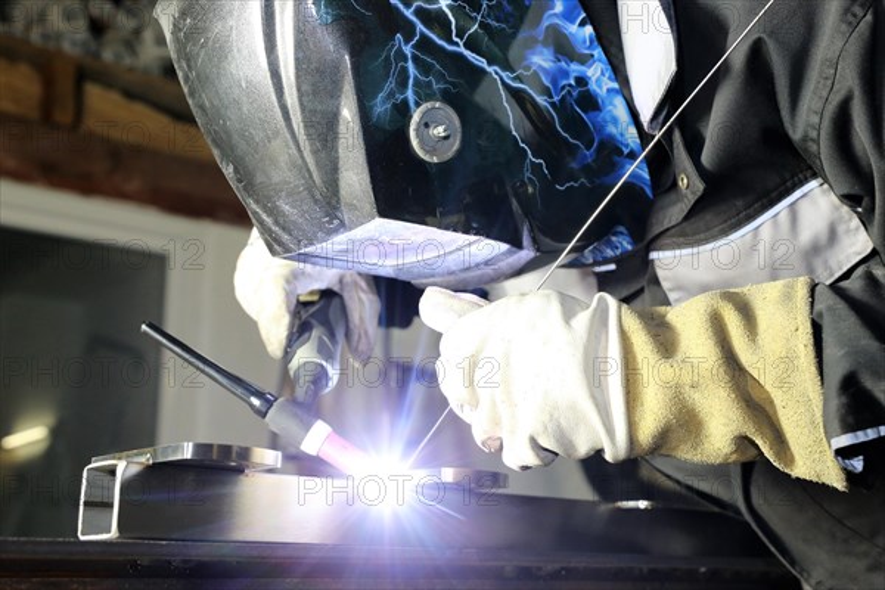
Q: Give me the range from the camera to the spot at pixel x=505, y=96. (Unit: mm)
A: Around 1068mm.
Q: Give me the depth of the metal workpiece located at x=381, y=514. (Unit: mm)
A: The camera is 1016mm from the metal workpiece located at x=381, y=514.
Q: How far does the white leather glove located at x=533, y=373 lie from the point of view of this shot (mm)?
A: The depth is 924mm.
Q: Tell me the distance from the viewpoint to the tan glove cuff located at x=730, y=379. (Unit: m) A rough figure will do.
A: Around 0.91m.
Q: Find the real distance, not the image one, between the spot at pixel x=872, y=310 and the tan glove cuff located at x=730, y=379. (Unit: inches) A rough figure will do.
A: Around 4in, point to point.
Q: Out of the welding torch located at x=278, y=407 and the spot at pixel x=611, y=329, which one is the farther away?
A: The welding torch located at x=278, y=407 lies farther out.
